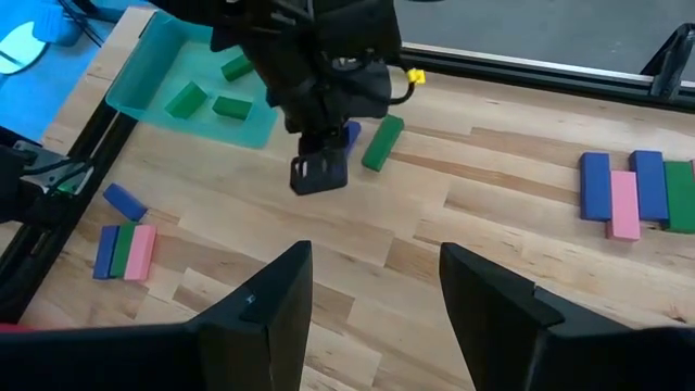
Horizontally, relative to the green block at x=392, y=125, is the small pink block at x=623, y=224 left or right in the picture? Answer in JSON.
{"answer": "right"}

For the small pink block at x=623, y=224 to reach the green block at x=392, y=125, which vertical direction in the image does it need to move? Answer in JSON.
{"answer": "up"}

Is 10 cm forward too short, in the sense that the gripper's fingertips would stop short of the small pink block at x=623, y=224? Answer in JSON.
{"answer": true}

